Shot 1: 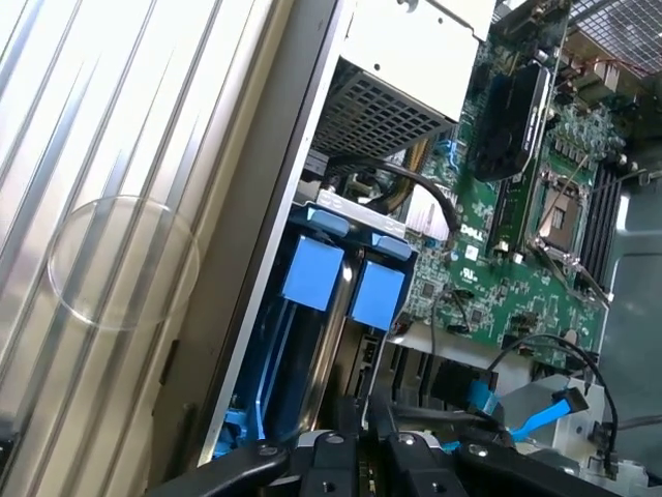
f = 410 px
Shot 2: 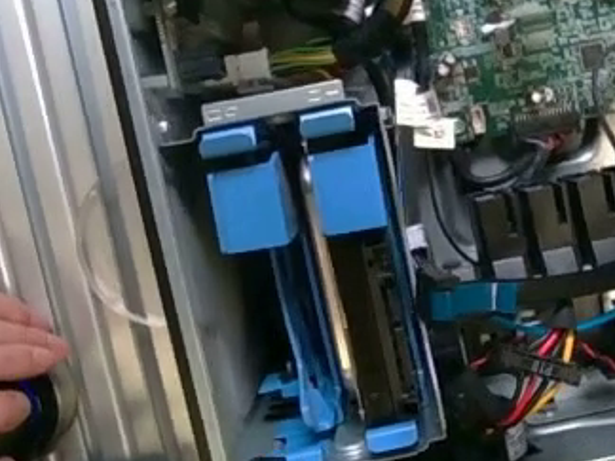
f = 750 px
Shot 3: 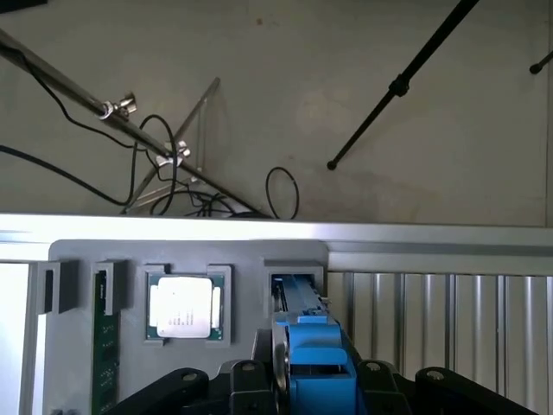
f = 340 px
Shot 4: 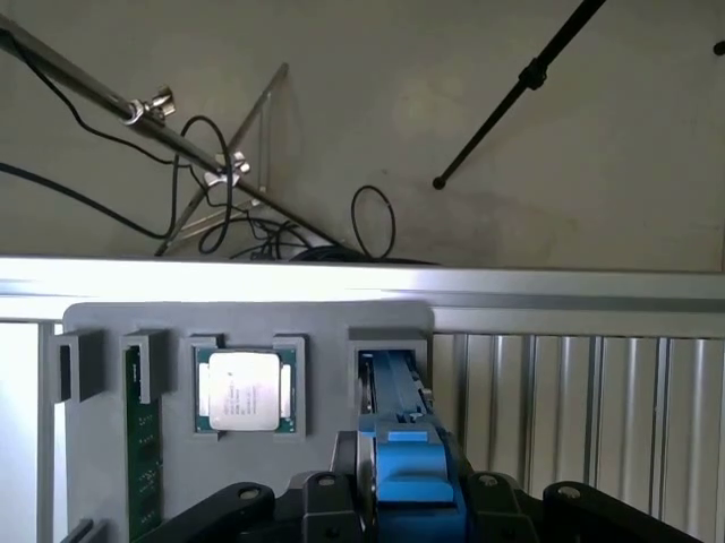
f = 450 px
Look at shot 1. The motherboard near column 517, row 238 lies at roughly 36 cm from the camera.
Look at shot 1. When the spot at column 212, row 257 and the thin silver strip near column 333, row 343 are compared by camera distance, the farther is the spot at column 212, row 257.
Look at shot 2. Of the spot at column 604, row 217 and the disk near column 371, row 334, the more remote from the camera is the spot at column 604, row 217.
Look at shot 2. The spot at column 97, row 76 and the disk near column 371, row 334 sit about 23 cm from each other.
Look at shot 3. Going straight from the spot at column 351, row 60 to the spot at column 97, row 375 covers 118 cm.
